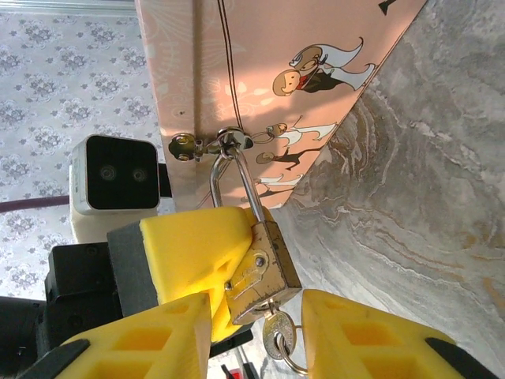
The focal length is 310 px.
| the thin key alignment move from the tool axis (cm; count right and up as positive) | (+0.7, -0.7) |
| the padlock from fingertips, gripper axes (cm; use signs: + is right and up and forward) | (+0.2, +0.3, +0.8) |
